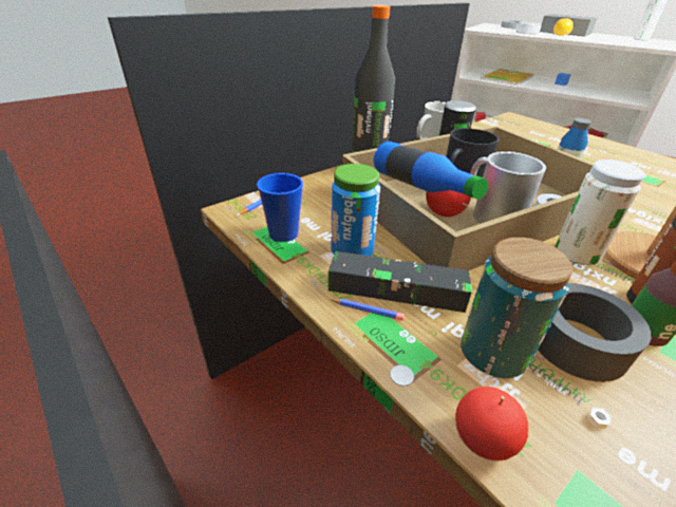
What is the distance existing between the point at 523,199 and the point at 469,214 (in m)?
0.099

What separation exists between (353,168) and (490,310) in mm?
264

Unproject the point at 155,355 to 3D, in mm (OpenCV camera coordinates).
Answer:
(-637, 356, 1347)

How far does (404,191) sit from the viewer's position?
0.758 metres

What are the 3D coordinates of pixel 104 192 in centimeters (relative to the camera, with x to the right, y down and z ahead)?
(-137.6, -35.7, 226.8)

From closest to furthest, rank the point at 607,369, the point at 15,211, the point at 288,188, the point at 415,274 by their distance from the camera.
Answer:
the point at 15,211
the point at 607,369
the point at 415,274
the point at 288,188

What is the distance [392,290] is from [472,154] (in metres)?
0.367

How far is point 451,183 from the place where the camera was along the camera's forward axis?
563mm

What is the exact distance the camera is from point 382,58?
70.1 cm

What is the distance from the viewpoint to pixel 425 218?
21.68 inches

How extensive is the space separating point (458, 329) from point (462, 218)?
0.881ft

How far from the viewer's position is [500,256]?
0.363 metres

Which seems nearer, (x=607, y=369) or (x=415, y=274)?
(x=607, y=369)

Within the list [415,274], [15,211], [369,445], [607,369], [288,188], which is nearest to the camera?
[15,211]

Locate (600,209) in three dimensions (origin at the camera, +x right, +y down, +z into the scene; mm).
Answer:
(360, -60, 529)

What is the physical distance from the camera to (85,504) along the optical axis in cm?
17.4

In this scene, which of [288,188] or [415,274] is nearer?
[415,274]

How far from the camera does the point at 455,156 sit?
0.711 metres

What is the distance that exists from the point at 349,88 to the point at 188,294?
71.2 centimetres

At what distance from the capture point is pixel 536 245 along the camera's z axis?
1.243ft

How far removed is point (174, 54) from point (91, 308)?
3.858ft

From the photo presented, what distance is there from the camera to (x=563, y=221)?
2.073ft
